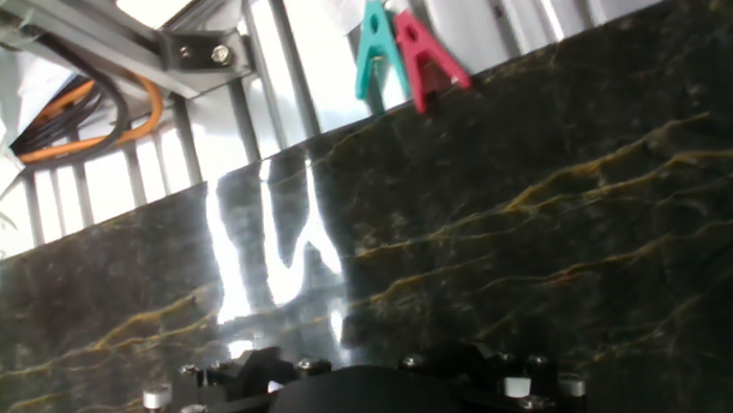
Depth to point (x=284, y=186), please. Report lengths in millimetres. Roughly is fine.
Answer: Roughly 311 millimeters from the viewpoint.
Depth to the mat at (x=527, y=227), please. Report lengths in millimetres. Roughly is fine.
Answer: Roughly 271 millimeters from the viewpoint.
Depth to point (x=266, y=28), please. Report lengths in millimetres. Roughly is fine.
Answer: Roughly 329 millimeters from the viewpoint.
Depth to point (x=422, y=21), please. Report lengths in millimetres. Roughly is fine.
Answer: Roughly 301 millimeters from the viewpoint.
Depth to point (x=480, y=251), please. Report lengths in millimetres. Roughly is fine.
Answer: Roughly 276 millimeters from the viewpoint.
